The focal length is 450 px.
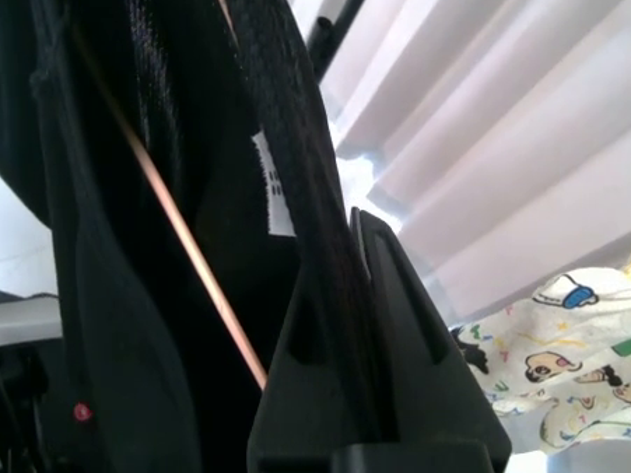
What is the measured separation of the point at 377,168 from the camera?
4.269 ft

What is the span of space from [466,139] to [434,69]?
0.195 metres

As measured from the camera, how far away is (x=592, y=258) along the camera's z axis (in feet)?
2.814

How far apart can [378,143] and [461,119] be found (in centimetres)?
31.9

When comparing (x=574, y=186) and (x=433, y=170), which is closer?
(x=574, y=186)

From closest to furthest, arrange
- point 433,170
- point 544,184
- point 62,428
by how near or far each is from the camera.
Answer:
point 62,428 < point 544,184 < point 433,170

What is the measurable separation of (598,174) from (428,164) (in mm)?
414

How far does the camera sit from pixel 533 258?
95.5 centimetres

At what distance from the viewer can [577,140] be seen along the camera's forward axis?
82.8cm

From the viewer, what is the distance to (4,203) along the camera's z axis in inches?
41.18

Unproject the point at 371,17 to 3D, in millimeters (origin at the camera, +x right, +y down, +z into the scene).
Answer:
(137, -541, 1109)

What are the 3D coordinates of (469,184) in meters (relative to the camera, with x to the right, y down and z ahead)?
(0.350, -0.120, 1.033)

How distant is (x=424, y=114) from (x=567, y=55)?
1.151ft

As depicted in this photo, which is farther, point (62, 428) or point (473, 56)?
point (473, 56)

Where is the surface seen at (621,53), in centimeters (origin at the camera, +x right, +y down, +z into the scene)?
(50.5, -30.2, 73.9)

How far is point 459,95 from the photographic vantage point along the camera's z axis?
39.75 inches

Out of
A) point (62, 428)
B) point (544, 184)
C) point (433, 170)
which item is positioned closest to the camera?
point (62, 428)

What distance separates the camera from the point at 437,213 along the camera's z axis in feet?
3.706

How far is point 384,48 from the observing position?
3.583 feet

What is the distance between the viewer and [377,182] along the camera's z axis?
4.274 ft

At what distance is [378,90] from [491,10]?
1.102 feet

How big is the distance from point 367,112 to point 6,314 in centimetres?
95.0

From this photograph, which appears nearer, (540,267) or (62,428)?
(62,428)
